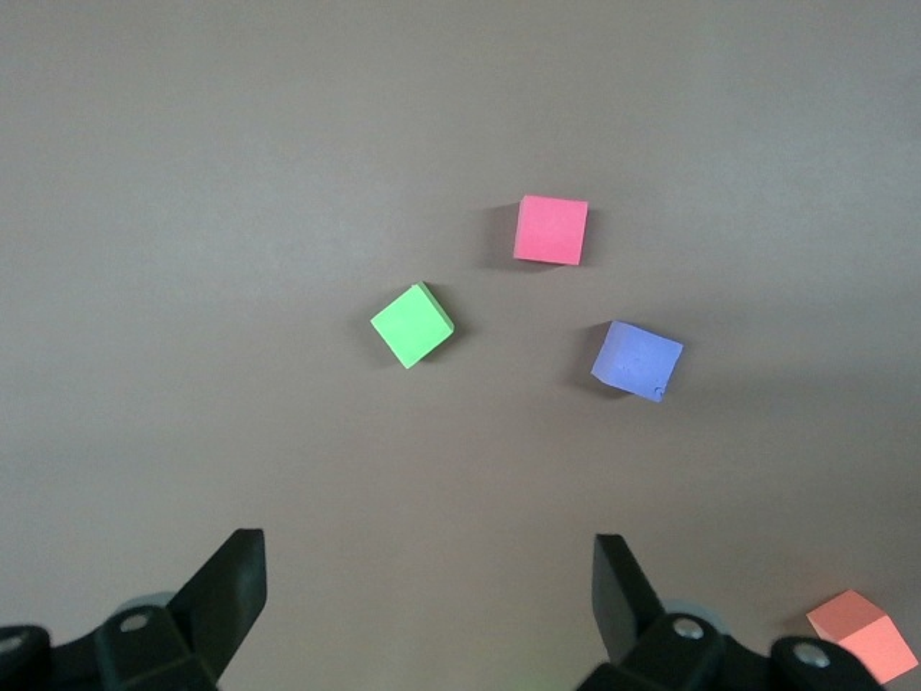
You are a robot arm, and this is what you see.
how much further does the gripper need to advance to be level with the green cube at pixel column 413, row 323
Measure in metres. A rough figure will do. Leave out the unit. 0.39
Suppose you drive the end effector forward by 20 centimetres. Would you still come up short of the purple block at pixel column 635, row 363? Yes.
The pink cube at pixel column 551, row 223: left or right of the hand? right
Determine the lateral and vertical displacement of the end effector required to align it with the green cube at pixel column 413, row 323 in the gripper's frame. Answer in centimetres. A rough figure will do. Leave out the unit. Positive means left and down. (4, -6)
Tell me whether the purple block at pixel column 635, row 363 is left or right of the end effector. right
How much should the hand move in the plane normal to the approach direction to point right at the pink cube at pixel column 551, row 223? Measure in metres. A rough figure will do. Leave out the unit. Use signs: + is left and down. (-0.09, -0.15)
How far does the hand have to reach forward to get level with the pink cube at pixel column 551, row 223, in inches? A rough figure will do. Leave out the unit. 15
